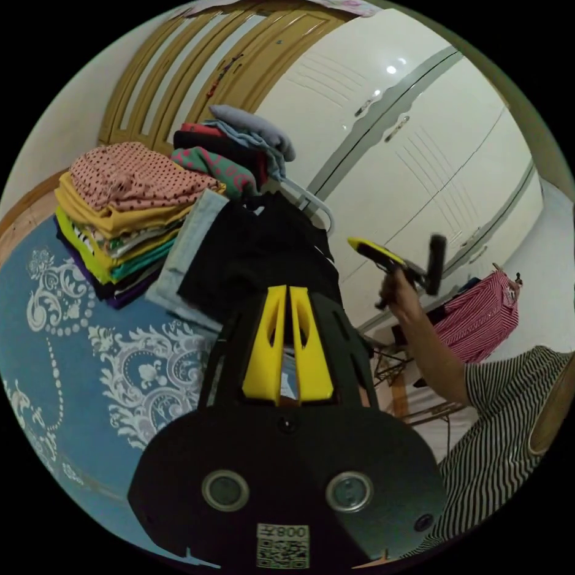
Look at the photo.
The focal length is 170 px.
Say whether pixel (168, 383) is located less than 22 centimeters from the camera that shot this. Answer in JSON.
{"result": false}
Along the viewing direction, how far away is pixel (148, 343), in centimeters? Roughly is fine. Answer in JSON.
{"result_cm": 30}
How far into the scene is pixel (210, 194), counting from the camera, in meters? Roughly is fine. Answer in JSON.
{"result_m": 0.29}
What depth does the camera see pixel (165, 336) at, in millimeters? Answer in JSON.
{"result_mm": 331}
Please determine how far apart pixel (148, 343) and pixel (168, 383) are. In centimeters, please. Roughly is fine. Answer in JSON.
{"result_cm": 10}
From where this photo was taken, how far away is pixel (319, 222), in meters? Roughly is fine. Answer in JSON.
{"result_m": 0.98}
